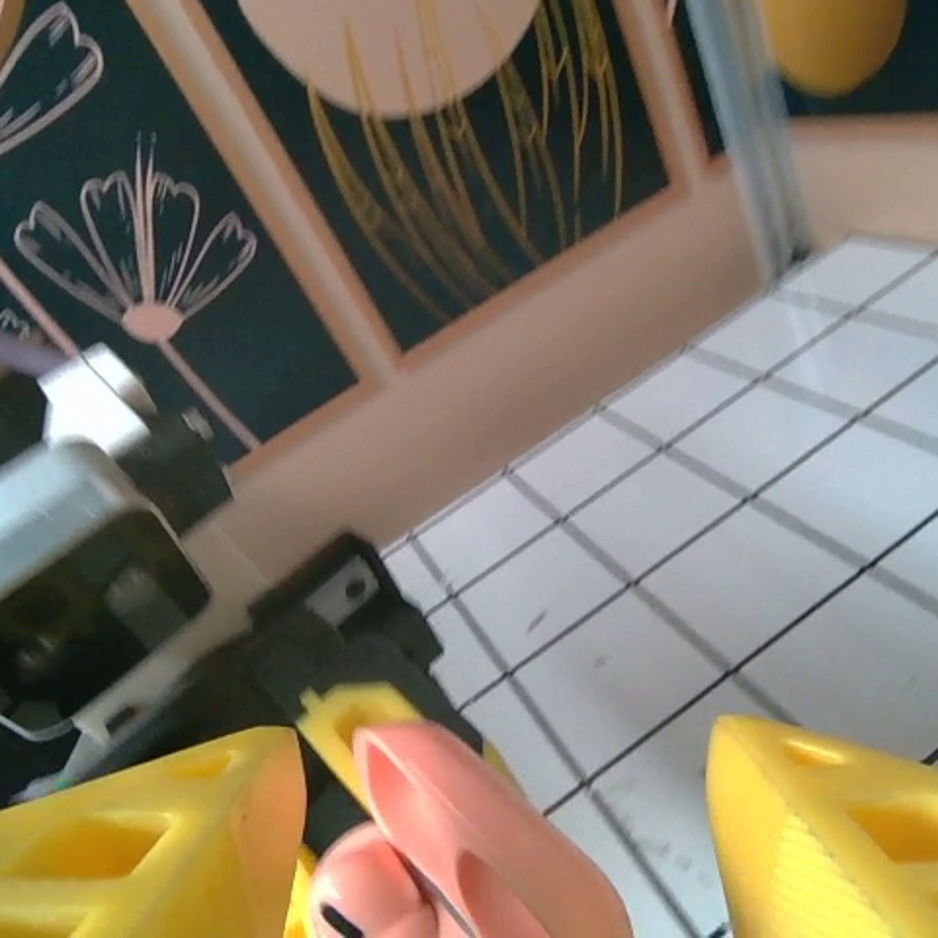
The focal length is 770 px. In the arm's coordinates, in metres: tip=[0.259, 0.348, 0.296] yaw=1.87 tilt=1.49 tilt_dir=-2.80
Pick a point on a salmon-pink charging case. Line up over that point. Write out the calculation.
Salmon-pink charging case: pixel (456, 858)
Where the gripper would land: (553, 840)
Error right in the image ≈ -0.016 m
Error up in the image ≈ 0.004 m
Image right, in the arm's axes = (cos(yaw), sin(yaw)) = (cos(1.87), sin(1.87)) = (-0.295, 0.956)
Image up, in the arm's axes = (-sin(yaw), cos(yaw)) = (-0.956, -0.295)
Move = error right × image right + error up × image up = -0.016 × (-0.295, 0.956) + 0.004 × (-0.956, -0.295) = (0.001, -0.016) m
Target = tip + move = (0.259, 0.348) + (0.001, -0.016) = (0.260, 0.332) m
Length of the move = √(0.001² + (-0.016)²) = 0.016 m
Already lined up (within 0.02 m)? 0.016 < 0.02, so yes
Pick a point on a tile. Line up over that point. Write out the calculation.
Tile: pixel (608, 682)
Where the gripper would land: (553, 840)
Error right in the image ≈ -0.043 m (as if seen from straight overhead; perspective puts the point's pixel right of the landing spot)
Error up in the image ≈ 0.262 m
Image right, in the arm's axes = (cos(yaw), sin(yaw)) = (cos(1.87), sin(1.87)) = (-0.295, 0.956)
Image up, in the arm's axes = (-sin(yaw), cos(yaw)) = (-0.956, -0.295)
Move = error right × image right + error up × image up = -0.043 × (-0.295, 0.956) + 0.262 × (-0.956, -0.295) = (-0.238, -0.118) m
Target = tip + move = (0.259, 0.348) + (-0.238, -0.118) = (0.021, 0.230) m
Length of the move = √((-0.238)² + (-0.118)²) = 0.266 m
Already lined up (within 0.02 m)? 0.266 ≥ 0.02, so no
